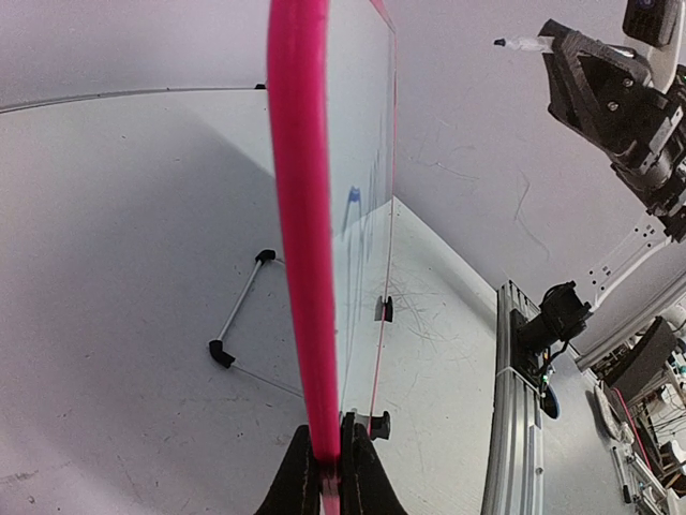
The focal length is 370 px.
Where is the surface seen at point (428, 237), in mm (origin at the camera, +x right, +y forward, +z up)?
(196, 740, 27)

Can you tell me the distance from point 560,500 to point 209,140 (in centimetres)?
77.0

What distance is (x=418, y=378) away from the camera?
413 millimetres

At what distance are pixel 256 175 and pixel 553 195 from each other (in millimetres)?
603

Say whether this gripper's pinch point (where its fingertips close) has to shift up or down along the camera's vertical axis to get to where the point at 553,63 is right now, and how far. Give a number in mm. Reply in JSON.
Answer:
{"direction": "up", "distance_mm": 171}

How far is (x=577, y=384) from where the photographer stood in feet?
2.253

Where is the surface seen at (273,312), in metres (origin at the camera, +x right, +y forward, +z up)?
(-0.062, 0.368, -0.064)

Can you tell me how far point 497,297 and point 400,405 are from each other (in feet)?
1.609

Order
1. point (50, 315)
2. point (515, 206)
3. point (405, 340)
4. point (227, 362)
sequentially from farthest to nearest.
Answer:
point (515, 206) > point (405, 340) > point (227, 362) > point (50, 315)

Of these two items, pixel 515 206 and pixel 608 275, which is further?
pixel 515 206

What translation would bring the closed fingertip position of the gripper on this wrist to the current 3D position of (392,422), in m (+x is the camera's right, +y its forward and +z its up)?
(0.060, 0.247, -0.122)

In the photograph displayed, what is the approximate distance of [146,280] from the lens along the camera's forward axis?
11.86 inches

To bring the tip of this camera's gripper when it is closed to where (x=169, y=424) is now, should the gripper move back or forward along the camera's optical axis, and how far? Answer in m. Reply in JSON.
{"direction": "forward", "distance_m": 0.134}

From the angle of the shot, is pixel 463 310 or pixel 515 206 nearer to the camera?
pixel 463 310

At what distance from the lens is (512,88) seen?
629 millimetres

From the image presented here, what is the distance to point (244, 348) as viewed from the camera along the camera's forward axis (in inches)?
12.50

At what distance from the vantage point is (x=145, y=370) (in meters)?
0.244

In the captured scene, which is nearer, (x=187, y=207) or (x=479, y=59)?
(x=187, y=207)

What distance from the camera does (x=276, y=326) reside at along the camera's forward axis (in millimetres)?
357

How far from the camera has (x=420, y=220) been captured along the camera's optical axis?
0.785 meters

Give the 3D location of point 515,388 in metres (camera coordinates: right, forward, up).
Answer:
(0.285, 0.499, -0.217)

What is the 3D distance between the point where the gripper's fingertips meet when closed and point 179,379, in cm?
21.1

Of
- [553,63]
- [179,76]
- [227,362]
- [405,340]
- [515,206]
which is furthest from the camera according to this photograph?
[515,206]

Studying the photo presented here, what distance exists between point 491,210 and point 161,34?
0.726 metres

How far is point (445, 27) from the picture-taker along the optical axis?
2.077 ft

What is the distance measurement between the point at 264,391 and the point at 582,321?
0.527 metres

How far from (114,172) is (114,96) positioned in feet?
0.663
